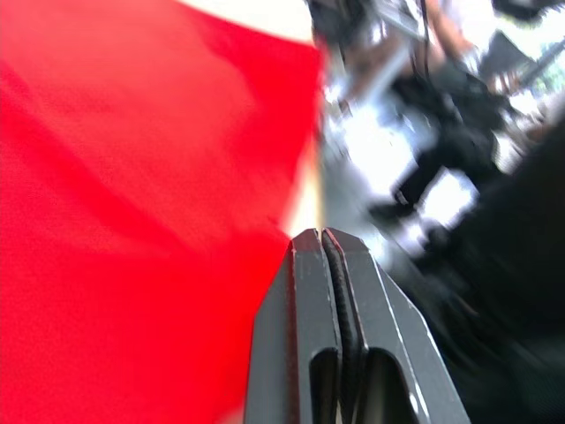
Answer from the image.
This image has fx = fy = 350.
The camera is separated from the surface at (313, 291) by 6.5 cm.
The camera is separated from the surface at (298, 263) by 7.2 cm.
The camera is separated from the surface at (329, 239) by 8.2 cm.
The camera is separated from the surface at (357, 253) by 7.5 cm.
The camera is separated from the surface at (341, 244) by 7.9 cm.
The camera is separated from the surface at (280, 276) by 7.1 cm.
